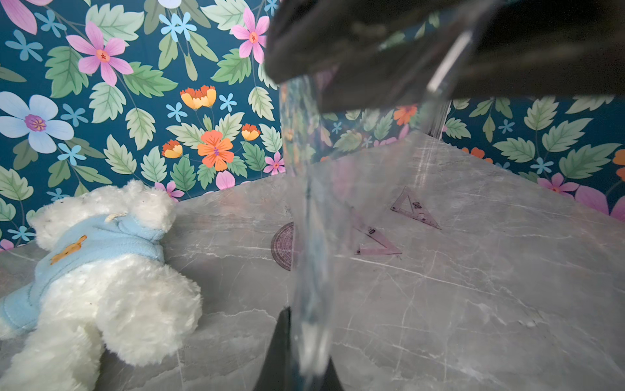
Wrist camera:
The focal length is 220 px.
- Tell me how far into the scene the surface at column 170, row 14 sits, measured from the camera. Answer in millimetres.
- ~342 millimetres
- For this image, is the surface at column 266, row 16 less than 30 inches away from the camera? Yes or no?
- yes
